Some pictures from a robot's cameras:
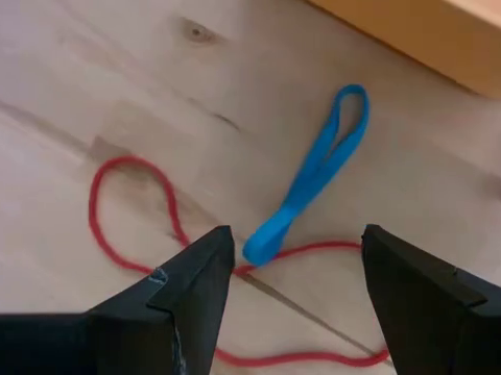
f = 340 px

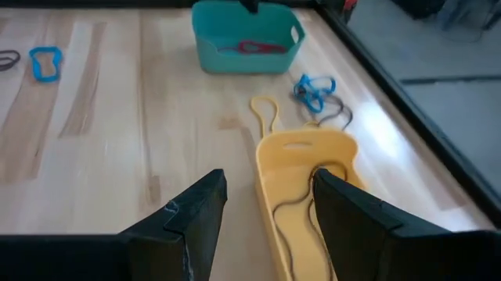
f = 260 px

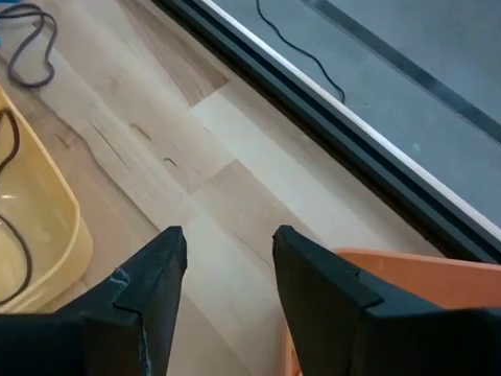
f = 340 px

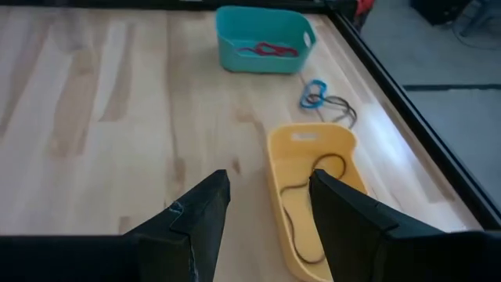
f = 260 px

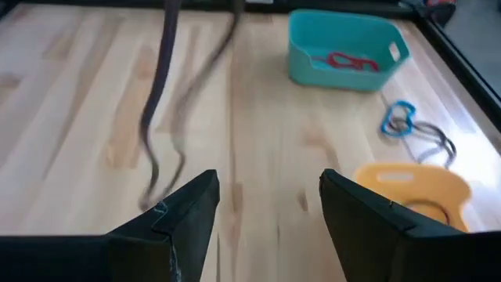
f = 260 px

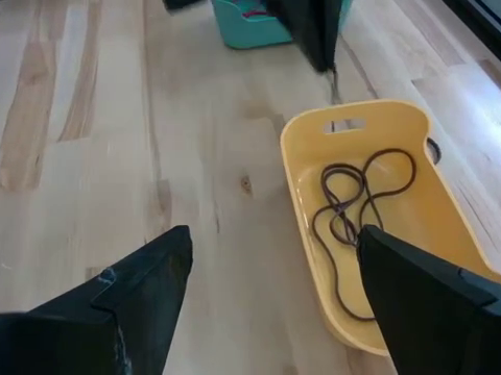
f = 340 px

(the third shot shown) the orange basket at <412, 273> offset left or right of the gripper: Right: 9.3 cm
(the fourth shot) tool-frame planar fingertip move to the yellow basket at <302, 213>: Right: 4.7 cm / down: 11.7 cm
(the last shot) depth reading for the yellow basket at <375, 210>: 24.7 cm
